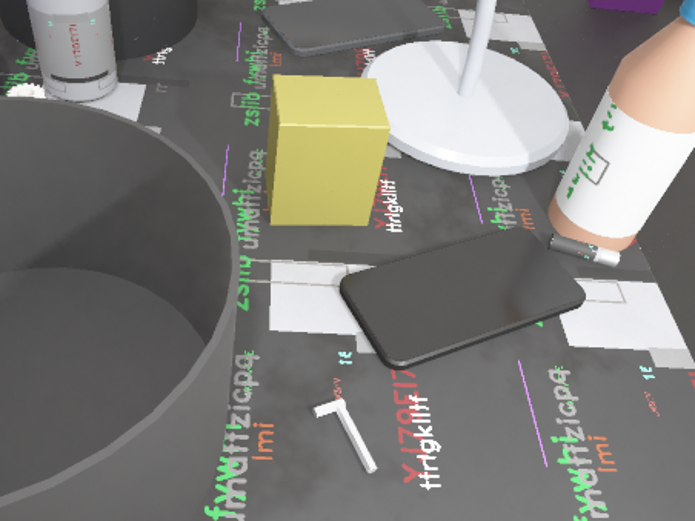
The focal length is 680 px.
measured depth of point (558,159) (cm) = 53.0
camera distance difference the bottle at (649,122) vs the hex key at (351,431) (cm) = 5.4
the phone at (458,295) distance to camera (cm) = 40.7
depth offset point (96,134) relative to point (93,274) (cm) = -6.8
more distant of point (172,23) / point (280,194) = point (172,23)
